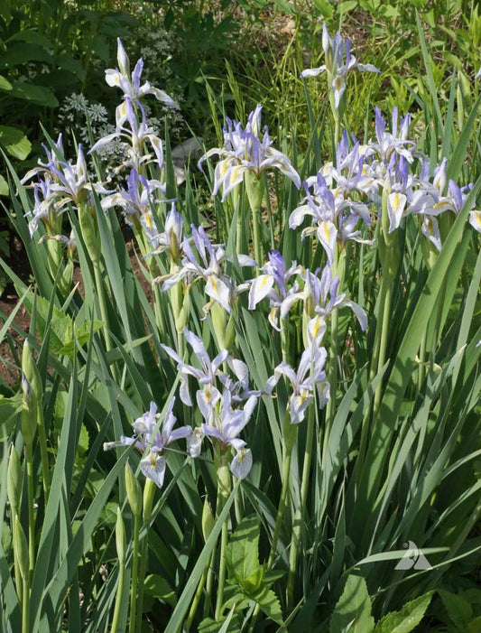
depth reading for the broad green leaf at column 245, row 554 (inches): 39
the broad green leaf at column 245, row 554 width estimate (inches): 1
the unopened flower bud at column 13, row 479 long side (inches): 2
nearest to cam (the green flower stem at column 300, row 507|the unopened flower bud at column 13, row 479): unopened flower bud
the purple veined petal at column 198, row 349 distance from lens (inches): 38
